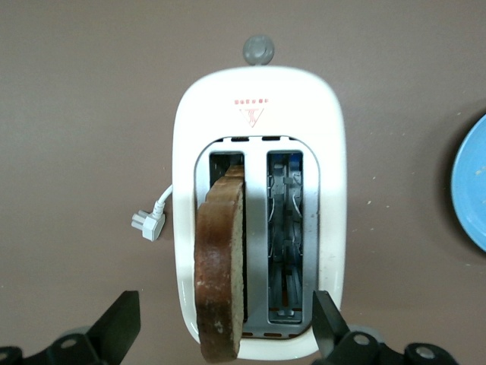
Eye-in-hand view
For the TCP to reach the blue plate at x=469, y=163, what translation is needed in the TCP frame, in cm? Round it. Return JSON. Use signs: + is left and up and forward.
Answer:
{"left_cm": -26, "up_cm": 7, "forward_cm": 17}
